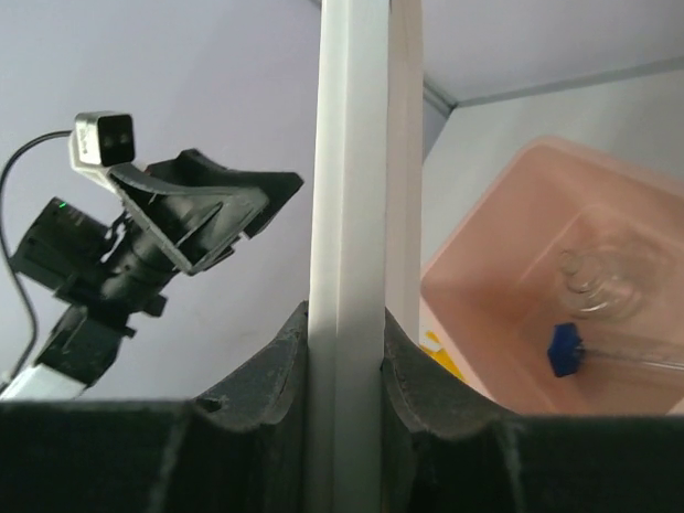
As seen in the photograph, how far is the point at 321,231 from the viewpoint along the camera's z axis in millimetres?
110

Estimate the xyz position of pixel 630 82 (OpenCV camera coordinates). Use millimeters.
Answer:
(372, -225, 602)

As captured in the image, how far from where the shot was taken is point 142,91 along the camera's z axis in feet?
2.532

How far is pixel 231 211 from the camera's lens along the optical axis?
0.351 meters

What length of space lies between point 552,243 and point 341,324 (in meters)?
0.477

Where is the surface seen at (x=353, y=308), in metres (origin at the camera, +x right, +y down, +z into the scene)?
(0.003, 0.011, 0.103)

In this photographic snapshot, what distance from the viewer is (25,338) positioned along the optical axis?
0.771m

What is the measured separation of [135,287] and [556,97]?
0.638m

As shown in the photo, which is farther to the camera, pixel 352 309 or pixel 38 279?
pixel 38 279

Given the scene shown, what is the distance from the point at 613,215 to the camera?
48.0cm

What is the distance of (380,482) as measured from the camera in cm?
9.3

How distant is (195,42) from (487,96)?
522mm

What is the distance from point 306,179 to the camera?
0.911m

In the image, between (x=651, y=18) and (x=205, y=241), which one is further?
(x=651, y=18)

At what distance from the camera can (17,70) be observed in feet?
2.295

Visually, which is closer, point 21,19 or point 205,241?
point 205,241

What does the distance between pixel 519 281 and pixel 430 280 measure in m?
0.106

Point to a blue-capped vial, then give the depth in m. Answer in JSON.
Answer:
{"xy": [566, 349], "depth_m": 0.446}
